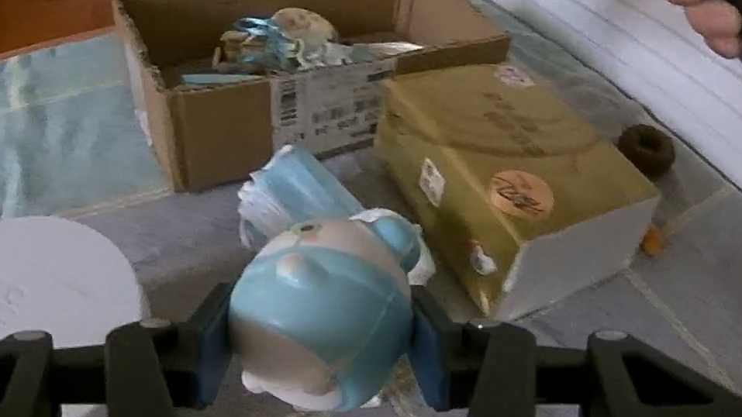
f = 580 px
the toy at (322, 302) width: 1.6 inches.
farther target (the toy at (322, 302), the brown cardboard box at (205, 134)): The brown cardboard box.
d(the brown cardboard box at (205, 134), the toy at (322, 302)): 7.4 inches.
